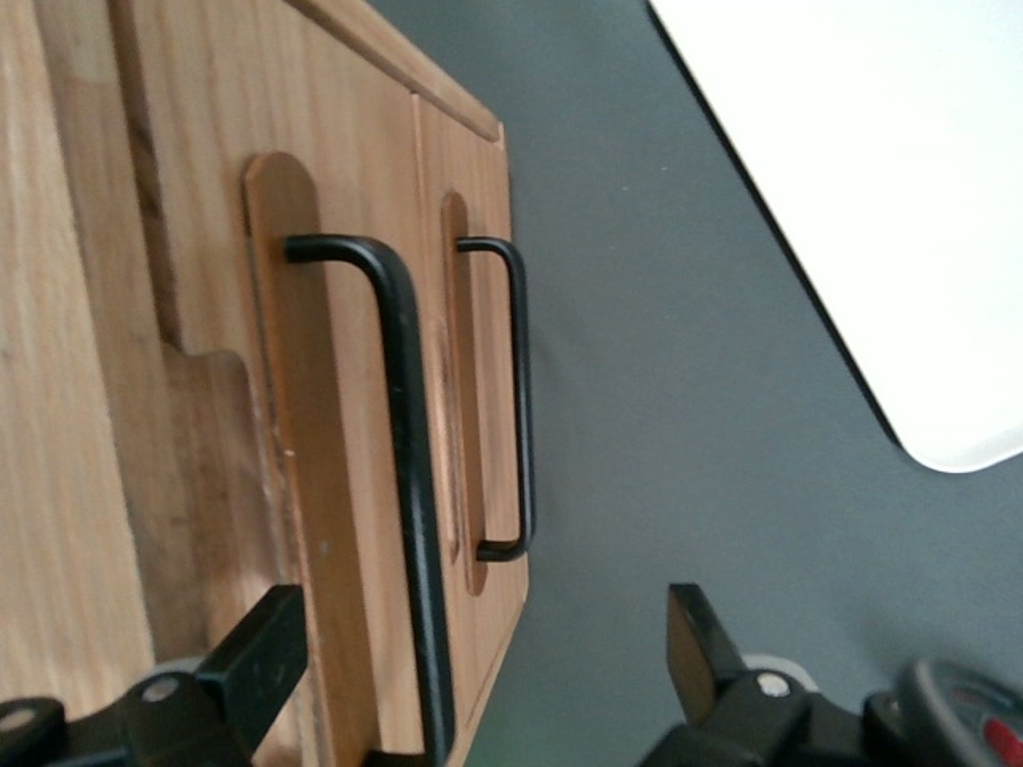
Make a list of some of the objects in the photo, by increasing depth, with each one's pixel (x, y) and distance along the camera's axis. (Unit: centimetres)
1. wooden cabinet: [149, 496]; 12.3 cm
2. white board: [883, 139]; 35.7 cm

